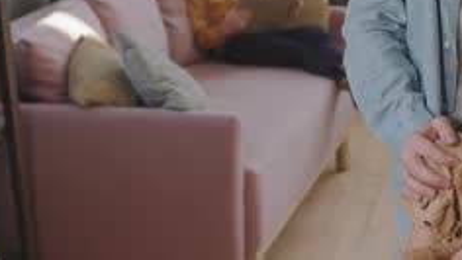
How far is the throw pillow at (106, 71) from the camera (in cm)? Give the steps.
Opposite edges: (93, 35), (93, 107)
Real size: about 20.0 cm
Apparent size = 107 - 35 = 72 px
Focal length: about 1710 px
Depth = focal length * real size / apparent size = 1710 * 20.0 / 72 = 475.0 cm
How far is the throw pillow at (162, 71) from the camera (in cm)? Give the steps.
Opposite edges: (113, 37), (204, 107)
Real size: about 32.0 cm
Apparent size = sqrt((204 - 113)^2 + (107 - 37)^2) = 115 px
Depth = focal length * real size / apparent size = 1710 * 32.0 / 115 = 475.8 cm
